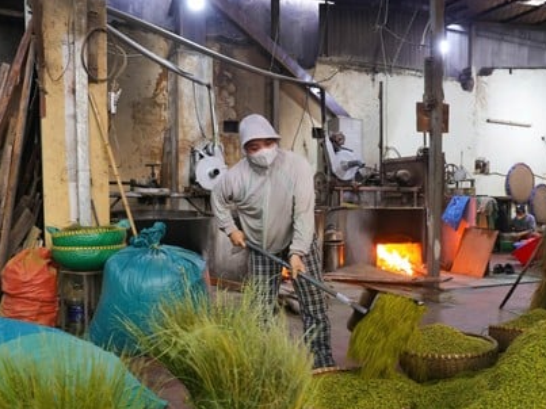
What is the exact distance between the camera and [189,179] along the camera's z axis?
7.36 m

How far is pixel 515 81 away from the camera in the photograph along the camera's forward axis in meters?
11.4

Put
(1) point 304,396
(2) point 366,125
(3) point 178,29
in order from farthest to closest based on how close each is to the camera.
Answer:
1. (2) point 366,125
2. (3) point 178,29
3. (1) point 304,396

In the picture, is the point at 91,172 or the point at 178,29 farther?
the point at 178,29

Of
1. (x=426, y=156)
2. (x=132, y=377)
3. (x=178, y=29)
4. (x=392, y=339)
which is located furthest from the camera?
(x=178, y=29)

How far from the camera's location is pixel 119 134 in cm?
803

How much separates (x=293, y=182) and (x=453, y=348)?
1.19m

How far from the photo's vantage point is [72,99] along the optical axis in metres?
3.60

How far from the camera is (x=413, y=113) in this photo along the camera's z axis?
10548 millimetres

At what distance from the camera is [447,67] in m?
11.0

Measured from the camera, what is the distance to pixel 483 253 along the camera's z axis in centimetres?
650

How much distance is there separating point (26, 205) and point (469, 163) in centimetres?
993

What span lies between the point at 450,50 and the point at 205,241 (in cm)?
852

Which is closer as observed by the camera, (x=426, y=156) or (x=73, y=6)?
(x=73, y=6)

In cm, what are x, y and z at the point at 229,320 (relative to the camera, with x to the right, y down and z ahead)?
(-12, 32, 136)

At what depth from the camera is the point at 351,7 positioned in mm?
9848

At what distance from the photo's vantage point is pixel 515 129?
11562mm

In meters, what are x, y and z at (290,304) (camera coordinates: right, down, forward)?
(0.16, 0.89, 4.41)

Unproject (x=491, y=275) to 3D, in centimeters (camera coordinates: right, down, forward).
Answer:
(293, 95, 653)

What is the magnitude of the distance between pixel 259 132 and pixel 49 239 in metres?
1.86

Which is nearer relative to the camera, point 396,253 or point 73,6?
point 73,6

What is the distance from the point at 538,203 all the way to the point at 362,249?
447 cm

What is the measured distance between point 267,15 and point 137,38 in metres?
2.62
